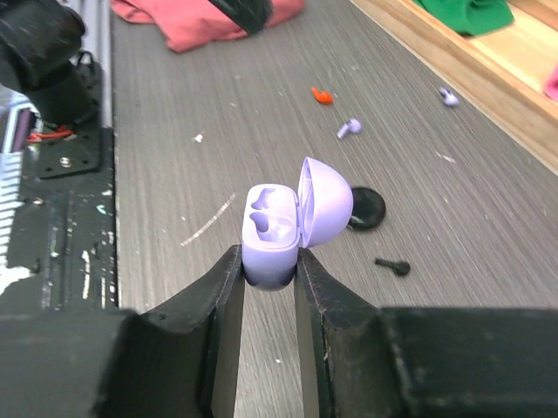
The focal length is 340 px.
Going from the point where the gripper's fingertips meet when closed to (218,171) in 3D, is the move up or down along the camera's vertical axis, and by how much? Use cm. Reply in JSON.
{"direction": "up", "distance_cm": 6.5}

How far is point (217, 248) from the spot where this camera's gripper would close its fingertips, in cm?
19.6

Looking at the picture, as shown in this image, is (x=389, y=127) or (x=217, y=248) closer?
(x=217, y=248)

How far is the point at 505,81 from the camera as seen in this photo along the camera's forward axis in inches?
15.23

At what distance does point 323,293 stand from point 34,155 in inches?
17.14

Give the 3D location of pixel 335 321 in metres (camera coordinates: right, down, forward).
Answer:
(0.012, 0.021, 0.066)

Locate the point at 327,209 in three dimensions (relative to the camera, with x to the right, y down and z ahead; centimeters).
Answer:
(1.7, -0.1, 11.2)

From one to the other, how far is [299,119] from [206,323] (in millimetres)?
388

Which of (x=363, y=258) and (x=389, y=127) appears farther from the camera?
(x=389, y=127)

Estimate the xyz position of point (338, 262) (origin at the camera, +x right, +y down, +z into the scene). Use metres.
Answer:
(0.062, 0.048, 0.328)

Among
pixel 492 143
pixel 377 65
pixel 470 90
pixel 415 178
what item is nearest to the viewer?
pixel 415 178

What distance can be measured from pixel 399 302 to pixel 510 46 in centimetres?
44.0

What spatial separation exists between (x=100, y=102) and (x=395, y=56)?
1.354 ft

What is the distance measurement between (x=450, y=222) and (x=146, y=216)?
0.315m

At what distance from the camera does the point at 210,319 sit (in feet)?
0.241

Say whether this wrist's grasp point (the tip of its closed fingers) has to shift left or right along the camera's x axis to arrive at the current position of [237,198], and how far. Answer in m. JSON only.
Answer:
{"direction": "left", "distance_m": 0.037}

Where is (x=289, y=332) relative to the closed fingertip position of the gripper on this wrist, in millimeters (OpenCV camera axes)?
(15, 85, 146)

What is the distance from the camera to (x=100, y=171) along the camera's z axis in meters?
0.388

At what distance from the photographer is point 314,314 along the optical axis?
0.076 m

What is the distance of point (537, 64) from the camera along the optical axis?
0.471 metres

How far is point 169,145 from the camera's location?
0.408 metres

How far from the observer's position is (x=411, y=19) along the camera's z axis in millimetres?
472

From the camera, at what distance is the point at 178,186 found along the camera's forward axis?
0.377m

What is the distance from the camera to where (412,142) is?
40.7cm

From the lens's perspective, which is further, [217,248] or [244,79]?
[244,79]

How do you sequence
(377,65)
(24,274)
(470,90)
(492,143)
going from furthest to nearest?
(377,65) > (470,90) > (492,143) > (24,274)

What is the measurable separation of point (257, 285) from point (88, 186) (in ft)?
1.071
